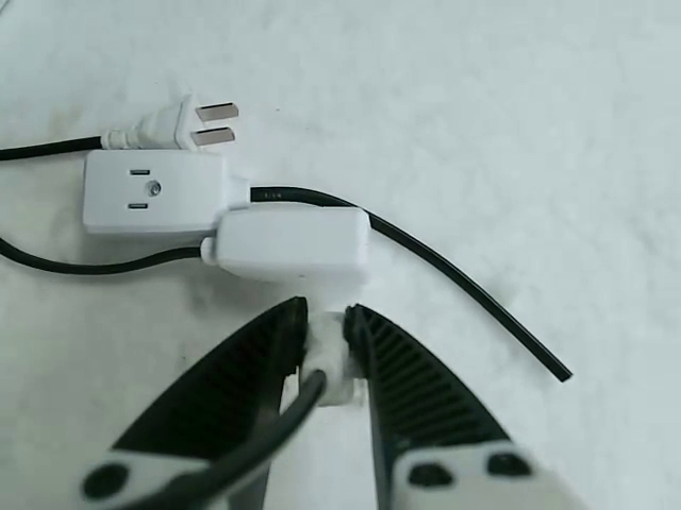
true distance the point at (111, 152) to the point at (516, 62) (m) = 0.16
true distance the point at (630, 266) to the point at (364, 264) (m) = 0.10
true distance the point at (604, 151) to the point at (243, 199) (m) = 0.14
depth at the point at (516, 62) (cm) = 19
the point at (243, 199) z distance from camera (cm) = 16
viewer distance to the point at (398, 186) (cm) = 18
